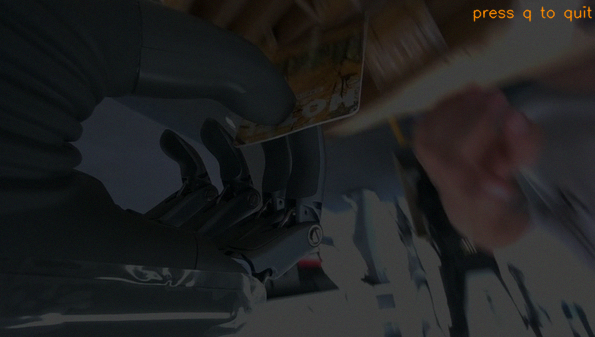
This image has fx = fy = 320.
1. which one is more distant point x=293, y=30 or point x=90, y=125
point x=90, y=125
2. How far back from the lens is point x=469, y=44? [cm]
about 21.8 cm
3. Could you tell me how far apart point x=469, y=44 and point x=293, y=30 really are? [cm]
about 12.8 cm
